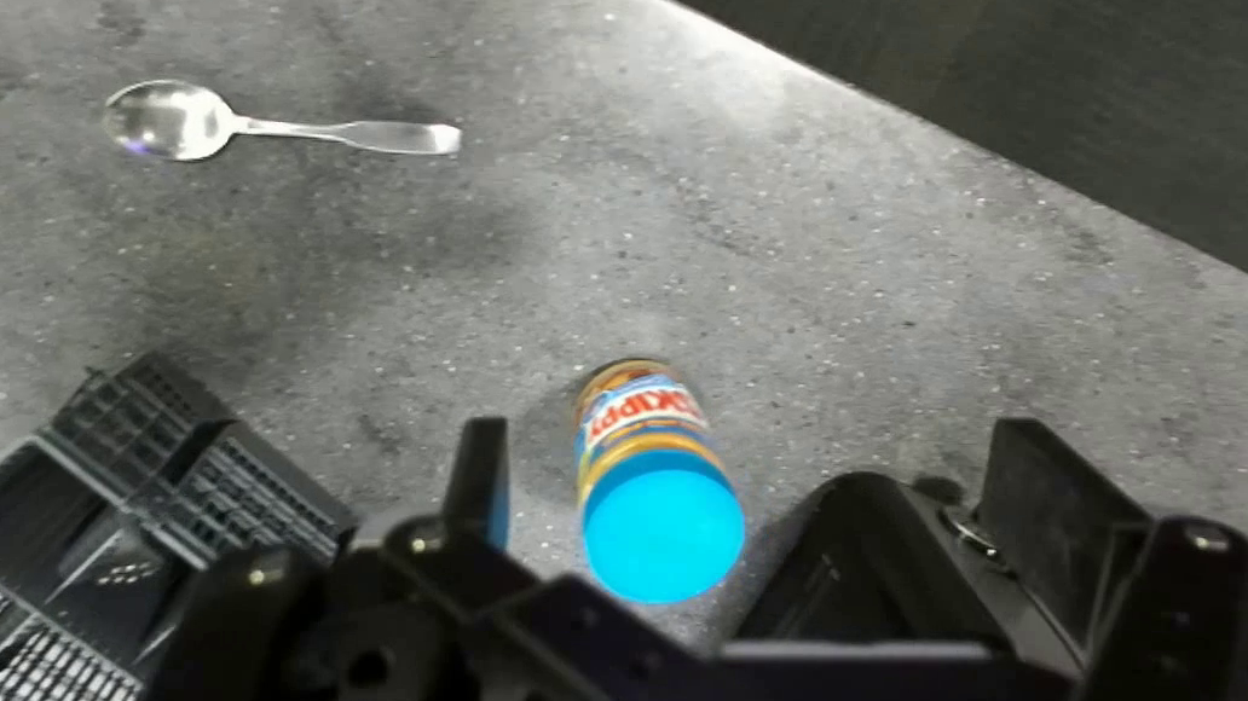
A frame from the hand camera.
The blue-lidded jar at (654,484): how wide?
7 cm
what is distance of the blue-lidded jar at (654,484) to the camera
Close to 39 cm.
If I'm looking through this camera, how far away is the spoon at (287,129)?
Its depth is about 45 cm.
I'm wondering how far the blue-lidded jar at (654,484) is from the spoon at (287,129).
That's roughly 26 cm.
